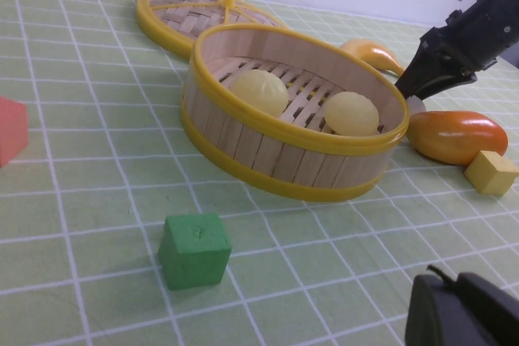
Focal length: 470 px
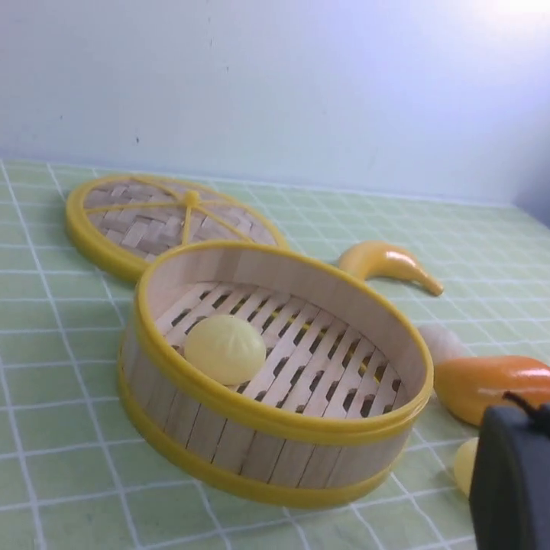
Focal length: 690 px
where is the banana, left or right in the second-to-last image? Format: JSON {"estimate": "right"}
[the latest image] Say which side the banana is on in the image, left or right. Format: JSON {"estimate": "right"}
